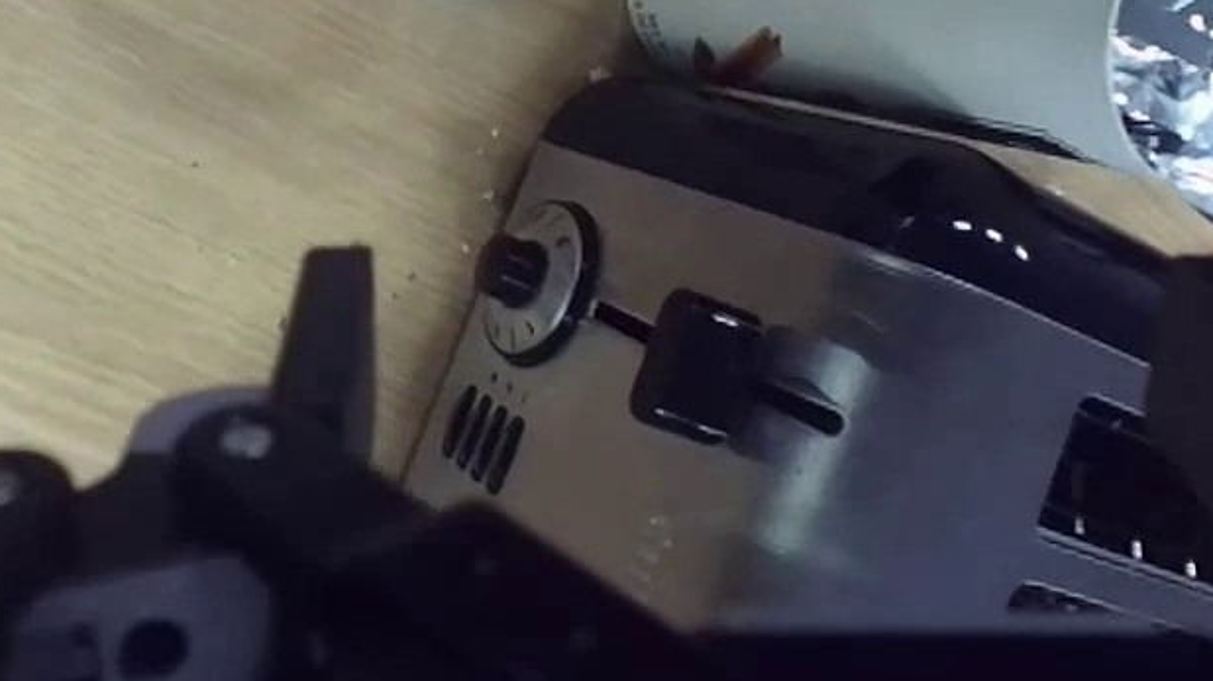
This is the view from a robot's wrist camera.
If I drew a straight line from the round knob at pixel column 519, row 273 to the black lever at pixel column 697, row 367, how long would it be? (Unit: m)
~0.093 meters
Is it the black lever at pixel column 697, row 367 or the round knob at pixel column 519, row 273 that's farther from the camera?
the round knob
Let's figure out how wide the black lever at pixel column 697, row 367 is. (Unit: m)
~0.029 meters
